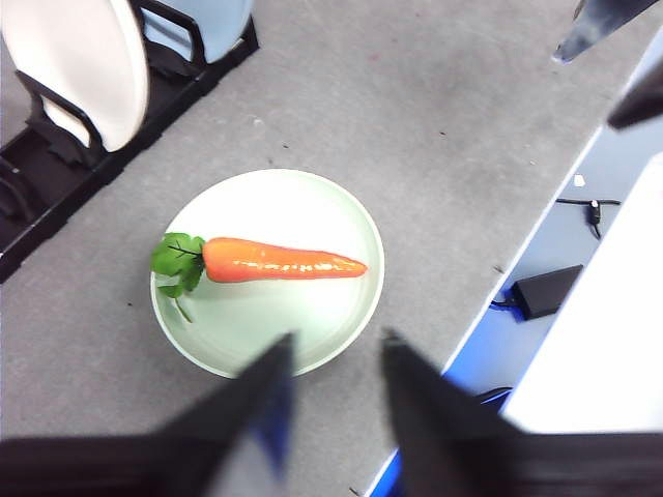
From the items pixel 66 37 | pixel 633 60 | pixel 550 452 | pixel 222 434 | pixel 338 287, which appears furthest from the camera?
pixel 633 60

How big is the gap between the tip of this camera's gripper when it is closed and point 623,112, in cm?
13.3

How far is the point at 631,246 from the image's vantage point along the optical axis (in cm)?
42.5

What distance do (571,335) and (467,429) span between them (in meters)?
0.350

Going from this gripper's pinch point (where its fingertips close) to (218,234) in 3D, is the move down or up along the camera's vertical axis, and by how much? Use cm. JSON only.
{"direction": "up", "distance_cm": 4.0}

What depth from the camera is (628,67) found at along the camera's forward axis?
514 mm

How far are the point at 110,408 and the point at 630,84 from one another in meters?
0.600

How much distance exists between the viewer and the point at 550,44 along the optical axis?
0.535m

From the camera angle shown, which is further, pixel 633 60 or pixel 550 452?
pixel 633 60

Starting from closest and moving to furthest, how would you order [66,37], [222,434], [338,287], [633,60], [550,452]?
[550,452] < [222,434] < [338,287] < [66,37] < [633,60]

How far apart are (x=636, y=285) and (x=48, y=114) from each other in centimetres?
58.1

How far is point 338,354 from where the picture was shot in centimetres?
39.7

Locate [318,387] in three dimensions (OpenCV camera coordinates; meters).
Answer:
(-0.017, 0.114, 0.386)

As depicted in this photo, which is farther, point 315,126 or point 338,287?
point 315,126

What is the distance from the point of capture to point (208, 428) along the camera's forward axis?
8.0 centimetres

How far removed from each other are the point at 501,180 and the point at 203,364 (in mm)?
320

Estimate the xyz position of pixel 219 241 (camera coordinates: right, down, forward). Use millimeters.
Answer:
(-102, -6, 399)

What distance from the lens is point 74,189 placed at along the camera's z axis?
46.1 centimetres

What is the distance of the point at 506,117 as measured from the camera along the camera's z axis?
49.2cm

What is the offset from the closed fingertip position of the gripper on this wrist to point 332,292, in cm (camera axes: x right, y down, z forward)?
(-0.6, 1.1, 27.4)

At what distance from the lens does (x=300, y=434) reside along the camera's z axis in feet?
1.220

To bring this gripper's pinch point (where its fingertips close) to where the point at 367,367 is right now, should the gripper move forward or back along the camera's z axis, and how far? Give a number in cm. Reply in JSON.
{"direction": "forward", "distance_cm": 25.8}

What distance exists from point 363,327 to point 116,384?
22.0 cm

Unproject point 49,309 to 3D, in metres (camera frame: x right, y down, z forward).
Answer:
(-0.271, 0.056, 0.442)

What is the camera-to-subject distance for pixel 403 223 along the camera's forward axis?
0.444 meters

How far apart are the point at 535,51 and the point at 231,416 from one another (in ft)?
1.859

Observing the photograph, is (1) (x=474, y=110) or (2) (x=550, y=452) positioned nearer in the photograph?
(2) (x=550, y=452)
